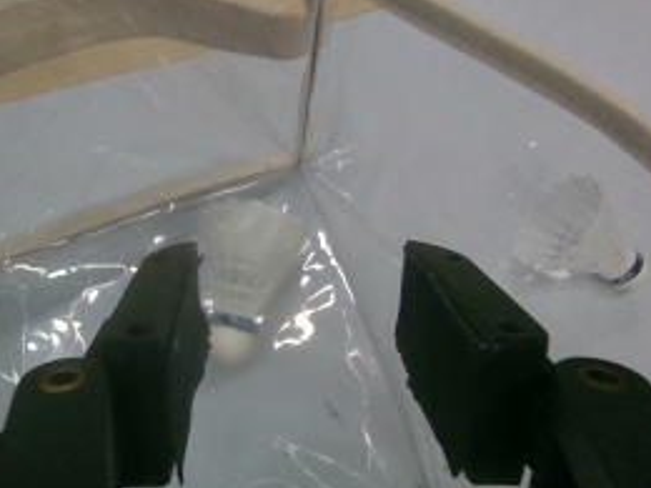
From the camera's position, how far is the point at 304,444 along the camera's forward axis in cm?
30.6

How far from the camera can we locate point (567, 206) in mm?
353

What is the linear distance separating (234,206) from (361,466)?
170mm

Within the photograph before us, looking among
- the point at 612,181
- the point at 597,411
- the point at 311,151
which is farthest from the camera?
the point at 612,181

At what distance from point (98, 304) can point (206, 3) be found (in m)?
0.19

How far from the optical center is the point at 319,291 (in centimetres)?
33.4

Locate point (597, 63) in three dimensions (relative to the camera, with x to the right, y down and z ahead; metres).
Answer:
(0.197, -0.133, 0.433)

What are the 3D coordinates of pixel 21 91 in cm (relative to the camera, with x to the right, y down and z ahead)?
(-19.6, -9.9, 32.8)

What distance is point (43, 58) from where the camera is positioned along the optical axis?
0.19m

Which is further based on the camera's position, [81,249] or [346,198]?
[346,198]

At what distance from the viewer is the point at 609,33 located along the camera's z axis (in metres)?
0.44

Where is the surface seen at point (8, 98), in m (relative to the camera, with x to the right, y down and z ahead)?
(-0.203, -0.094, 0.325)

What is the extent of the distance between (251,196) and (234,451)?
15.2 centimetres

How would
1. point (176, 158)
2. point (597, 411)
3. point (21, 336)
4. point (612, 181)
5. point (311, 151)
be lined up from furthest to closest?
1. point (612, 181)
2. point (311, 151)
3. point (176, 158)
4. point (21, 336)
5. point (597, 411)

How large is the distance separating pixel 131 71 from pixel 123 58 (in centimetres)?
1.1

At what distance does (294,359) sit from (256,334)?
2.6 centimetres

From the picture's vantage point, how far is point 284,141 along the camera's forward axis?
0.35 metres

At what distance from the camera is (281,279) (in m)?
0.33

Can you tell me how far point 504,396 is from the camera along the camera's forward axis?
7.6 centimetres

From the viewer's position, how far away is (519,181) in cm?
38.9

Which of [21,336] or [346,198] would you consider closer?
[21,336]

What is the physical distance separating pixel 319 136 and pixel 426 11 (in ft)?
0.71

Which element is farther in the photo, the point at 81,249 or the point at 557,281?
the point at 557,281
